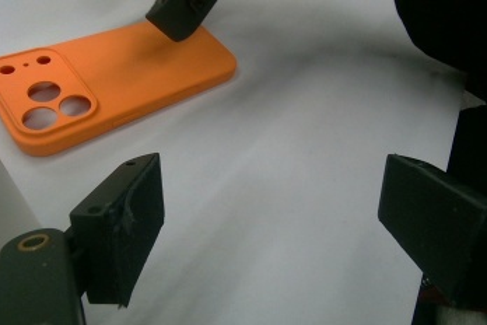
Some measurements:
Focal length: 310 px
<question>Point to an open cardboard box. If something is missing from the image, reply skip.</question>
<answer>skip</answer>
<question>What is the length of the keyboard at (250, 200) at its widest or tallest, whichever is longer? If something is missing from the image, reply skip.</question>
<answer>skip</answer>
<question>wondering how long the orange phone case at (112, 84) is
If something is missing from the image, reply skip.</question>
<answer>Around 151 mm, longest side.</answer>
